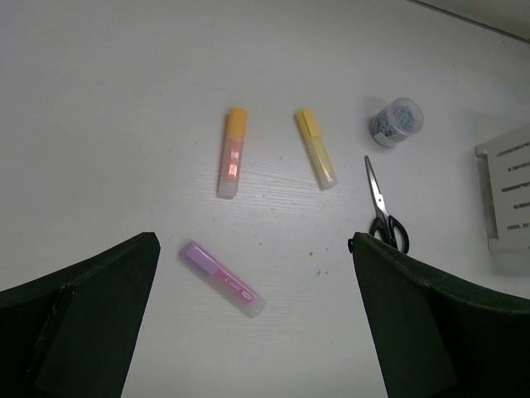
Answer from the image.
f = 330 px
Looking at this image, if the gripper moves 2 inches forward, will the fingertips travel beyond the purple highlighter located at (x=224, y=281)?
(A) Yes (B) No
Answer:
(B)
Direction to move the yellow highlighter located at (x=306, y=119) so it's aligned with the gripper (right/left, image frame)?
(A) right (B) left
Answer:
(B)
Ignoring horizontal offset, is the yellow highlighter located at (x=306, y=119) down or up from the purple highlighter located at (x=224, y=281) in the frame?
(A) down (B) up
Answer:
(B)
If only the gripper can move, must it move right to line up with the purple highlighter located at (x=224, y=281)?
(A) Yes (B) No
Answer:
(B)
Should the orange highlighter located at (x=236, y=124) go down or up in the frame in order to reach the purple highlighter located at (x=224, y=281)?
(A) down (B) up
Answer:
(A)
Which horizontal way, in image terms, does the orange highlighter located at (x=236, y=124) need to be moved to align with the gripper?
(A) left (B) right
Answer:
(B)
